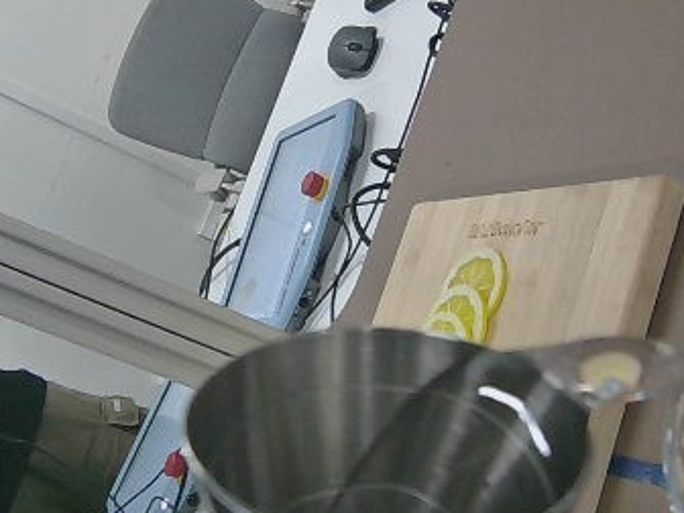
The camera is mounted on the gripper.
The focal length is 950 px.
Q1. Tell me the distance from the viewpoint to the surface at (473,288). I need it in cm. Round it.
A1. about 56 centimetres

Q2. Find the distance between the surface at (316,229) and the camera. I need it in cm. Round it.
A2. about 106 centimetres

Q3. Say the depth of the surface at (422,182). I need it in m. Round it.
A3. about 0.72 metres

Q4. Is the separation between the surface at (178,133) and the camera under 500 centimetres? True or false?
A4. true

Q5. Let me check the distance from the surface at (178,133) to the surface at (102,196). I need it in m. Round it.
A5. about 0.48 metres

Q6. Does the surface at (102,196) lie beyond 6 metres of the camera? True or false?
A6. false

